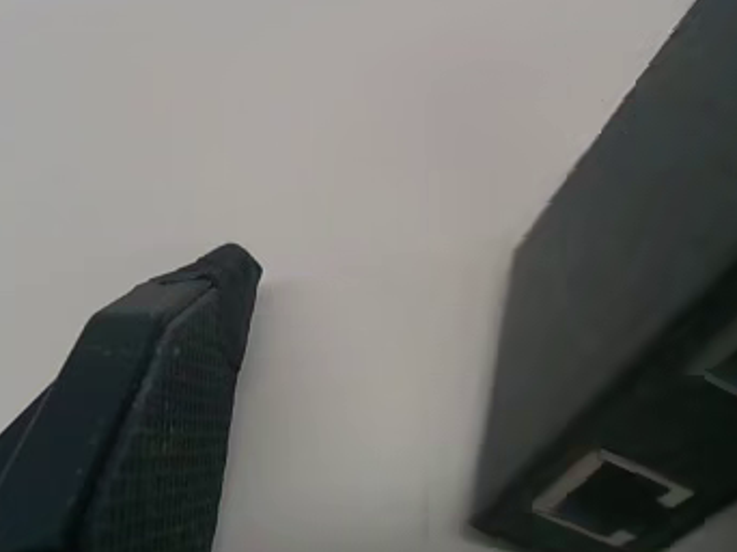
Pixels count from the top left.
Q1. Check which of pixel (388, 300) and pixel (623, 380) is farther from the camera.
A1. Pixel (388, 300)

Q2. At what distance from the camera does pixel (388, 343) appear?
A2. 4.3 inches

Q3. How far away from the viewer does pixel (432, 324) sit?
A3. 4.4 inches

